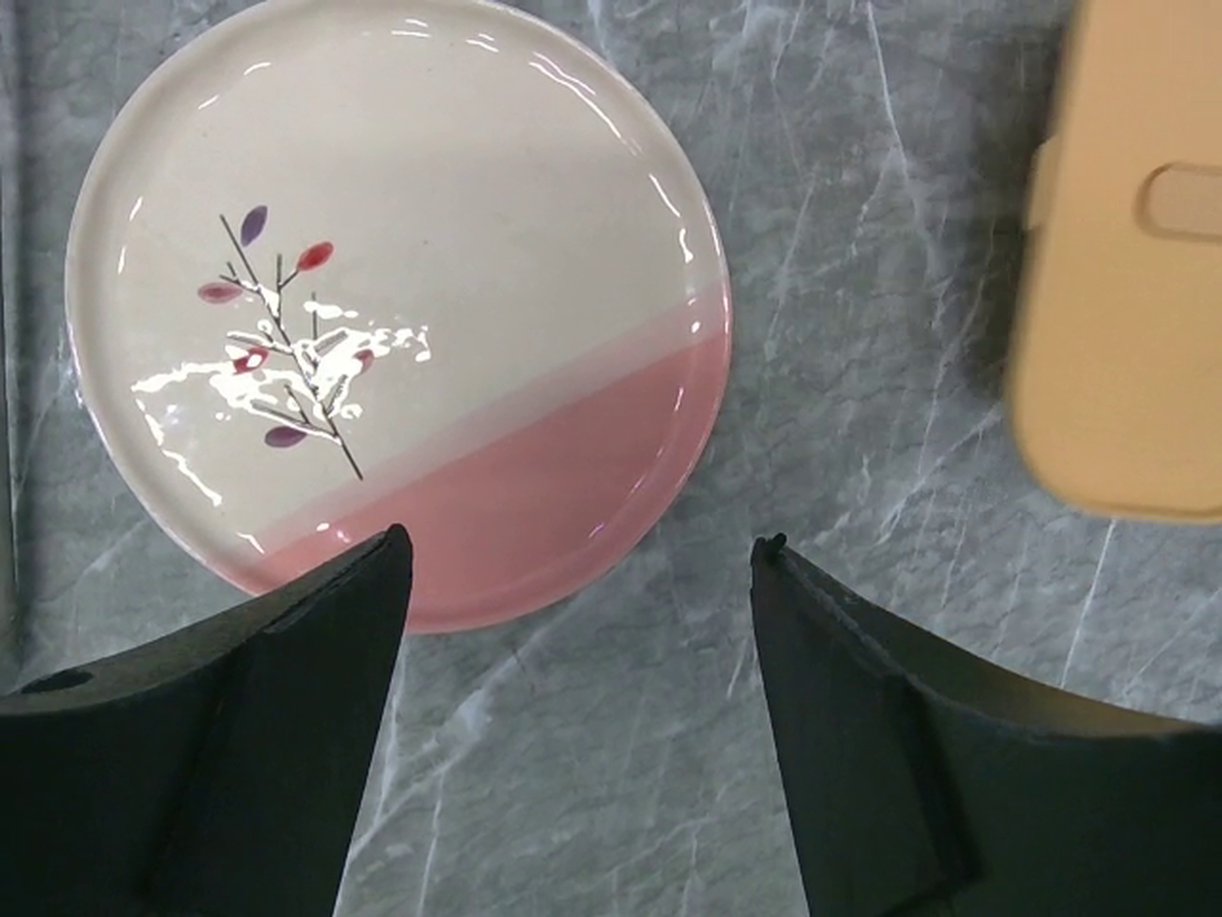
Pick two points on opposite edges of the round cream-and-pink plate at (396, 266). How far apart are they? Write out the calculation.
Physical span ≈ 21.1 cm
Edge pixels: (69, 316), (730, 316)
Span in the image = 730 − 69 = 661 px
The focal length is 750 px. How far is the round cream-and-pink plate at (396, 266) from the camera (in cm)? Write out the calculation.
Distance = focal length × physical span / span in the image = 750 × 21.1 / 661 = 23.9 cm
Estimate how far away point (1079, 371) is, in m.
0.218
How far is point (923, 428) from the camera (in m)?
0.305
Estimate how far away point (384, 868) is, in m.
0.269
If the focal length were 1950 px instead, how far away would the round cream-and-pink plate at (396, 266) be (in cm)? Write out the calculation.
Distance = focal length × physical span / span in the image = 1950 × 21.1 / 661 = 62.2 cm
